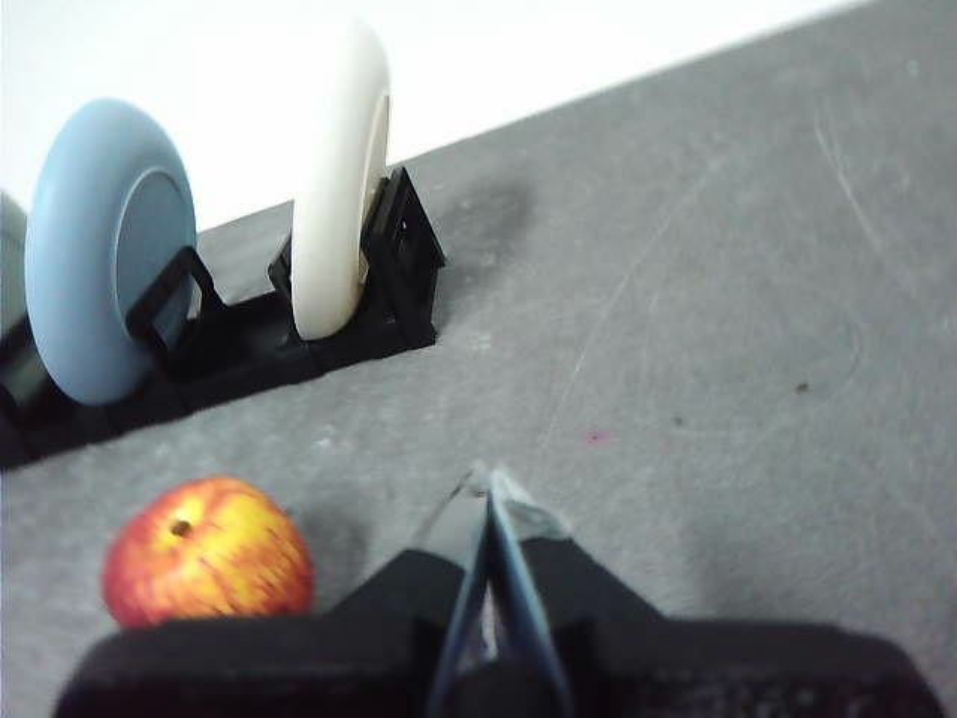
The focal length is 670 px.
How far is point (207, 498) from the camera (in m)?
0.268
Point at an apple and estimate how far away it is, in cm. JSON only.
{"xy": [211, 549], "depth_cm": 24.8}
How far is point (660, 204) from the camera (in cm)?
46.7
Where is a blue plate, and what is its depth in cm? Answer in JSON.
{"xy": [111, 216], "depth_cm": 39.1}
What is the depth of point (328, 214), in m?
0.343
